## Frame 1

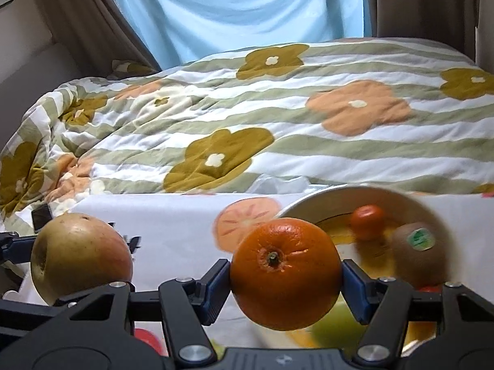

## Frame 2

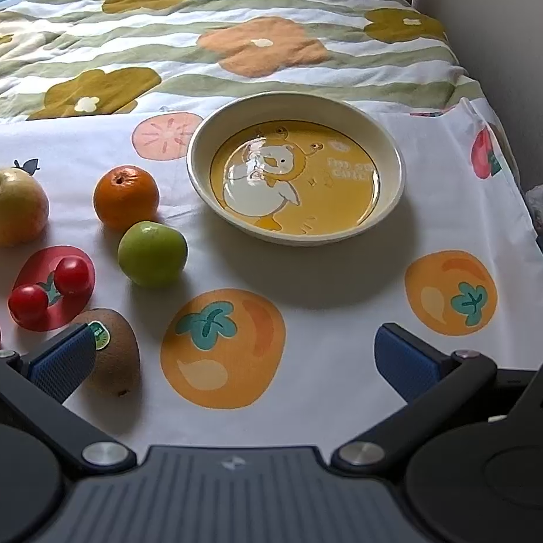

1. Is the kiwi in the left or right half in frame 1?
right
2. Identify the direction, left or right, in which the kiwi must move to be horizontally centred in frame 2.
right
